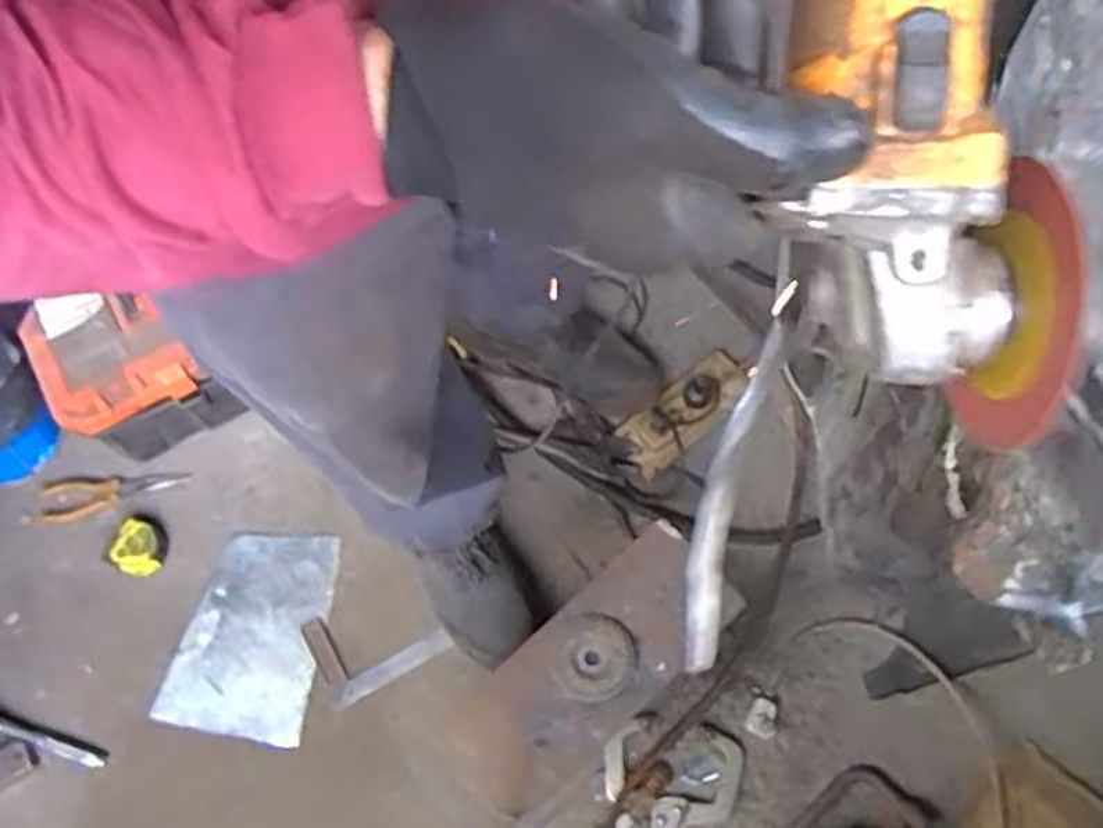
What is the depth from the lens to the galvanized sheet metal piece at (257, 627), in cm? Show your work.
Opposite edges: (270, 533), (223, 736)
Physical size across the line of sight ~ 26.6 cm
Size in pixels = sqrt((270 - 223)**2 + (736 - 533)**2) = 208 px
Focal length ~ 990 px
Distance from the camera = focal length * physical size / size in pixels = 990 * 26.6 / 208 = 126.6 cm
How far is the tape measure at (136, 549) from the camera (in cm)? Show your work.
Opposite edges: (136, 514), (136, 577)
Physical size across the line of sight ~ 8.1 cm
Size in pixels = 577 - 514 = 63 px
Distance from the camera = focal length * physical size / size in pixels = 990 * 8.1 / 63 = 127.3 cm
